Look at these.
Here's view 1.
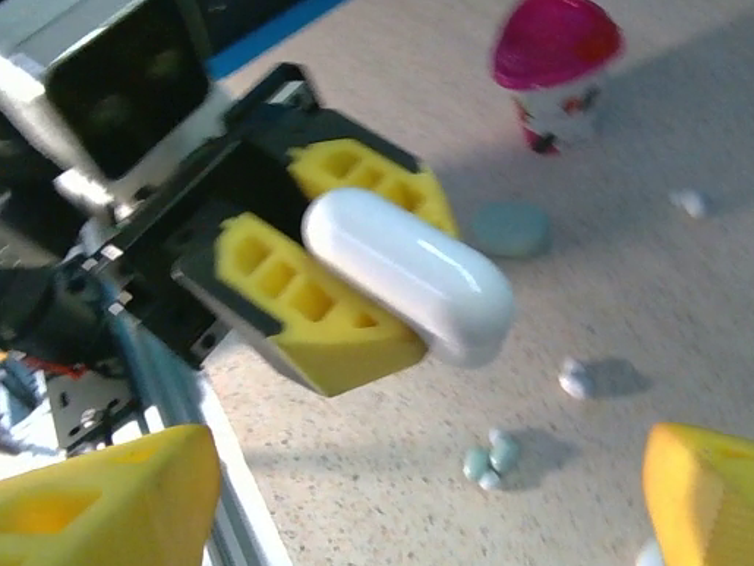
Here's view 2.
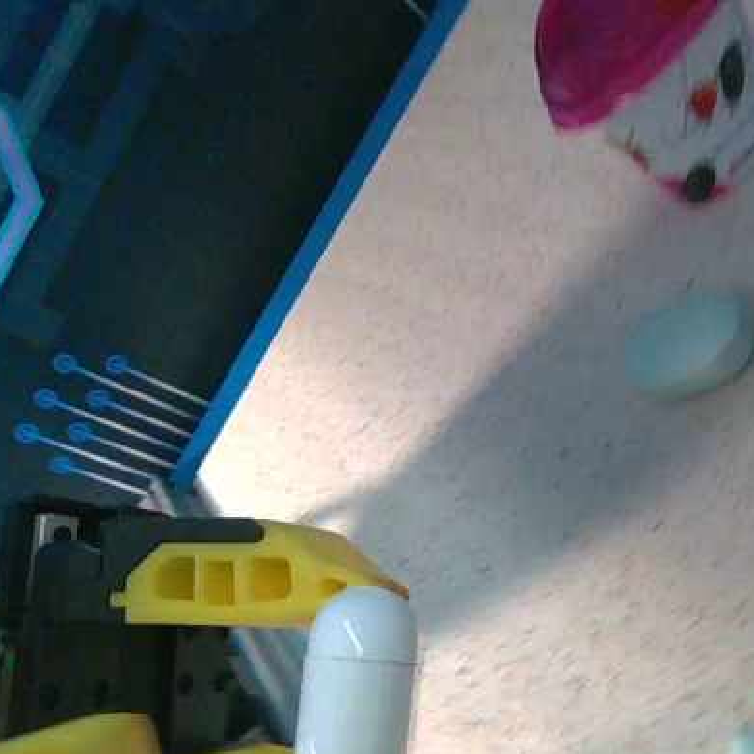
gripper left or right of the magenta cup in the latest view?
left
